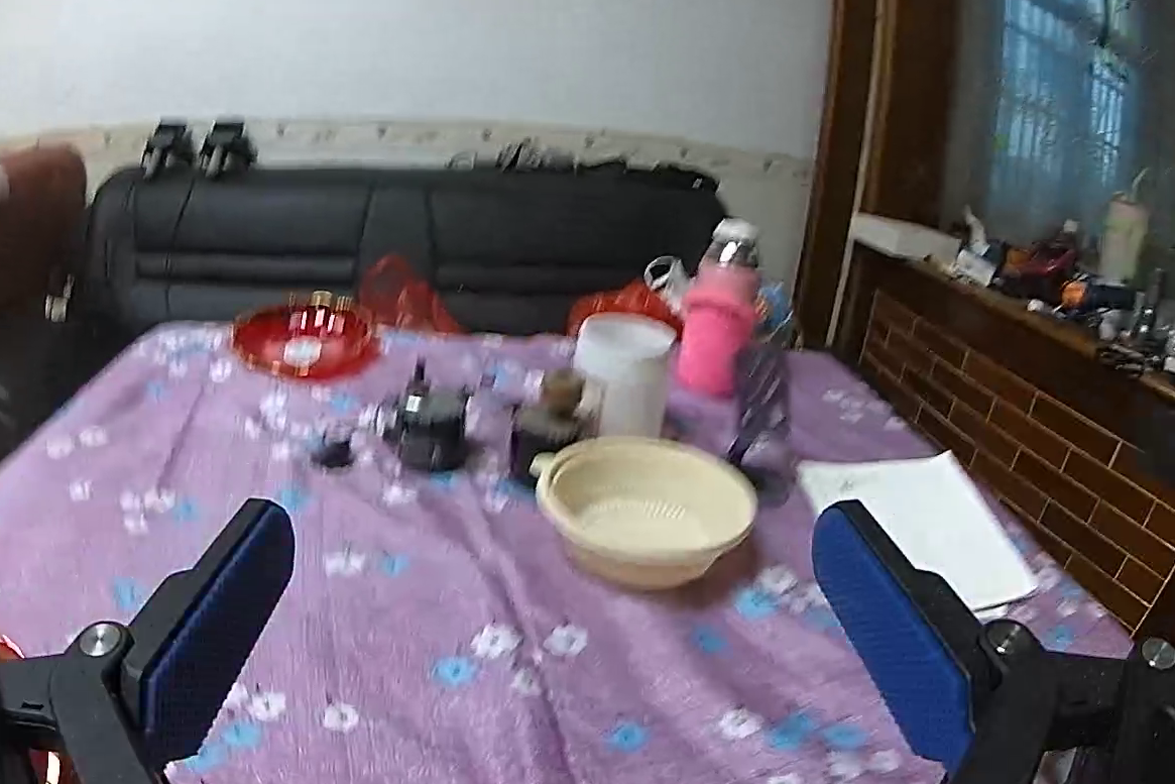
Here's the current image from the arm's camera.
**Find the distance between the beige dish at (648, 514) and the red plate at (323, 336).**
roughly 439 mm

**Along whichever side is longest, how long is the pink bottle?**
roughly 187 mm

**Would you mind estimating how wide the pink bottle is?**
roughly 79 mm

